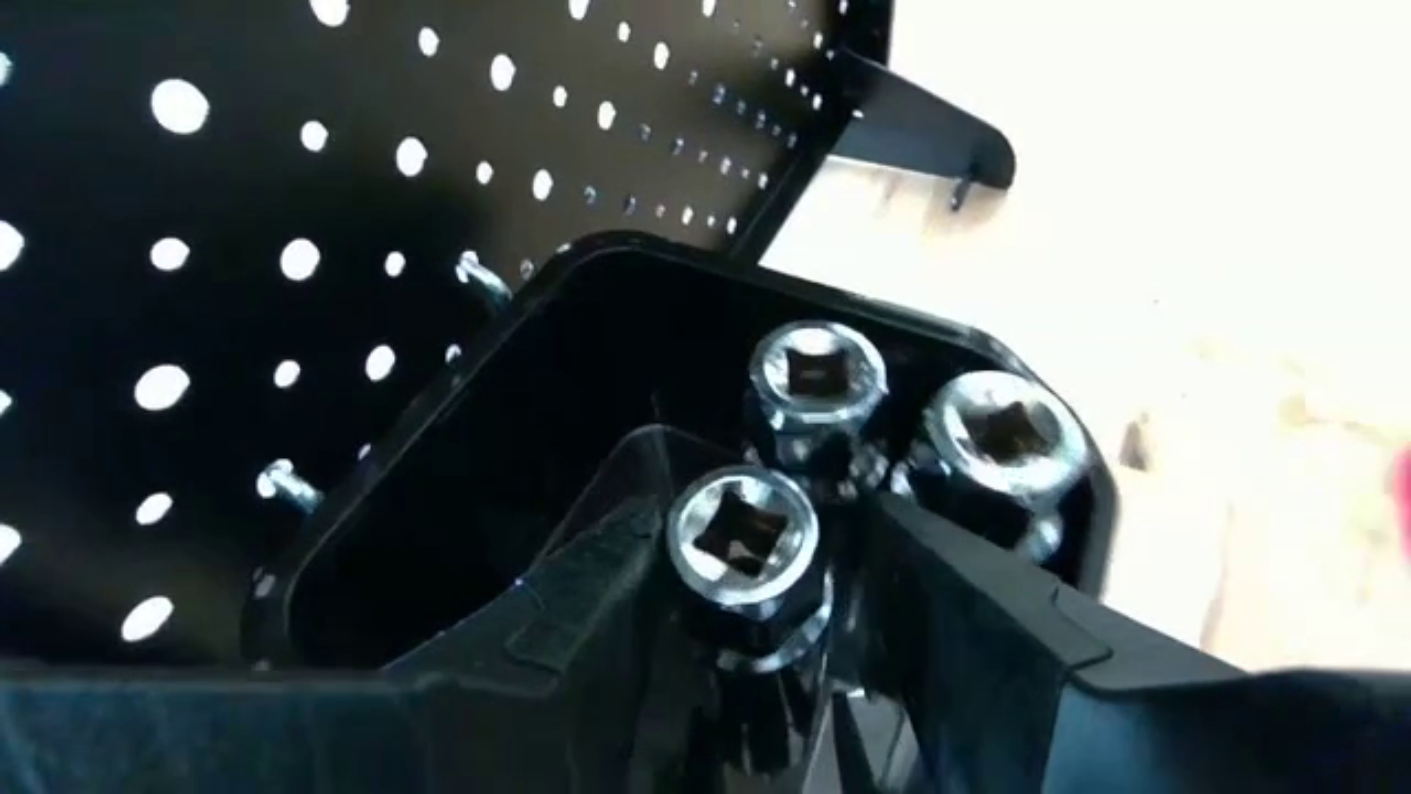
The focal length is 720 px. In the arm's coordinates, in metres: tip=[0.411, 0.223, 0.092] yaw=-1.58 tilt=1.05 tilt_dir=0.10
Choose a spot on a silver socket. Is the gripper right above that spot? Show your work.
Silver socket: pixel (741, 537)
Going straight down, the gripper lands at: (776, 527)
Gap right in the image ≈ -0.003 m
Gap up in the image ≈ -0.008 m
Image right, in the arm's axes = (cos(yaw), sin(yaw)) = (cos(-1.58), sin(-1.58)) = (-0.009, -1.000)
Image up, in the arm's axes = (-sin(yaw), cos(yaw)) = (1.000, -0.009)
Move = gap right × image right + gap up × image up = -0.003 × (-0.009, -1.000) + (-0.008) × (1.000, -0.009) = (-0.008, 0.003) m
New position = tip + move = (0.411, 0.223) + (-0.008, 0.003) = (0.403, 0.226) m
Length of the move = √((-0.008)² + 0.003²) = 0.009 m
Lined up (within 0.02 m)? 0.009 < 0.02, so yes
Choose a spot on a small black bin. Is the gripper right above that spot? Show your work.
Small black bin: pixel (530, 420)
Going straight down, the gripper lands at: (776, 527)
Gap right in the image ≈ -0.047 m
Gap up in the image ≈ 0.032 m
Image right, in the arm's axes = (cos(yaw), sin(yaw)) = (cos(-1.58), sin(-1.58)) = (-0.009, -1.000)
Image up, in the arm's axes = (-sin(yaw), cos(yaw)) = (1.000, -0.009)
Move = gap right × image right + gap up × image up = -0.047 × (-0.009, -1.000) + 0.032 × (1.000, -0.009) = (0.032, 0.047) m
New position = tip + move = (0.411, 0.223) + (0.032, 0.047) = (0.443, 0.270) m
Length of the move = √(0.032² + 0.047²) = 0.057 m
Lined up (within 0.02 m)? 0.057 ≥ 0.02, so no
